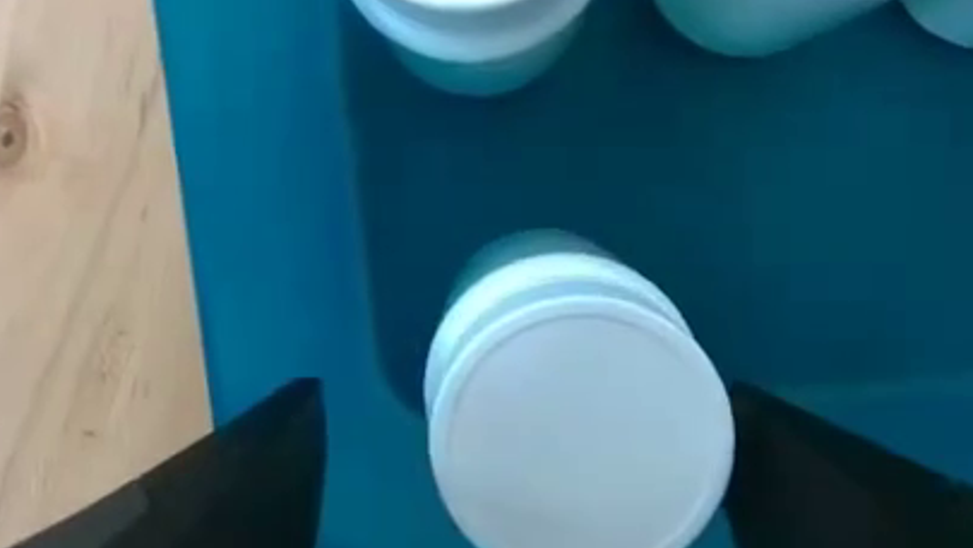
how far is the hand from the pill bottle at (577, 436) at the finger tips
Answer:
approx 2.0cm
